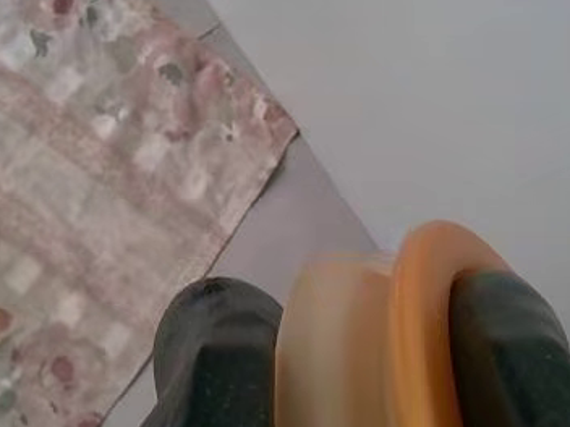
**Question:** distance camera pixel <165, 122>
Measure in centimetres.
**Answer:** Around 65.3cm.

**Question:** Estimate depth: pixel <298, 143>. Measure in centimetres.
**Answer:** Around 67.5cm.

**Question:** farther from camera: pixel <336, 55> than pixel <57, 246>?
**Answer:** No.

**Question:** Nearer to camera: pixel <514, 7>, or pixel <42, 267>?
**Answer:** Pixel <514, 7>.

